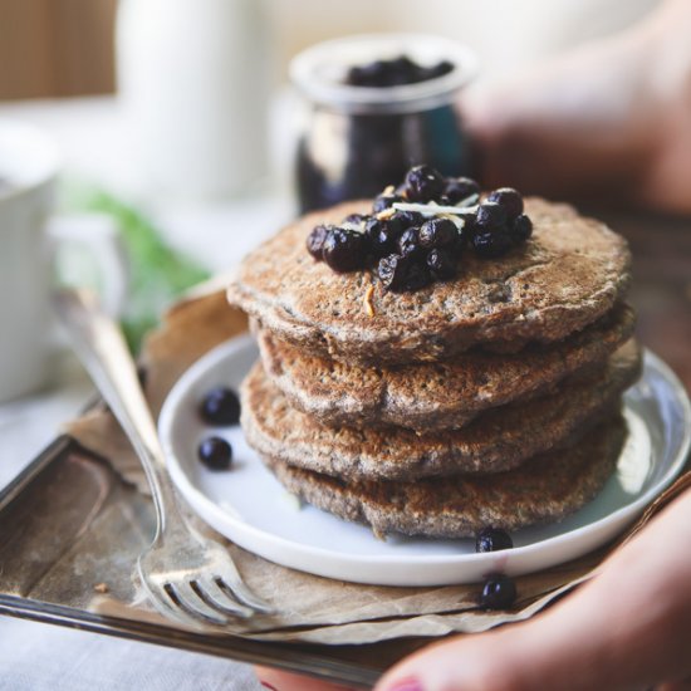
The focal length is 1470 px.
> Which one's nearer, the silver fork seen at (x=175, y=543) or the jar filled with blueberries seen at (x=378, y=113)? Reply in plain English.
The silver fork is nearer the lens.
> Quick one: depth of the blueberry seen at (x=344, y=249)? Reply in plain English.
I'd estimate 388 mm.
> farther from camera: the stack of pancakes seen at (x=444, y=380) than the point at (x=537, y=138)? (Y/N)
N
> Tell me the distance between the silver fork seen at (x=175, y=543) and the blueberry seen at (x=344, y=249). Reply in plain English.
About 92 mm.
> Can you tell how far the point at (x=382, y=474) is from the camera? Reply in plain English.
The camera is 382 mm from the point at (x=382, y=474).
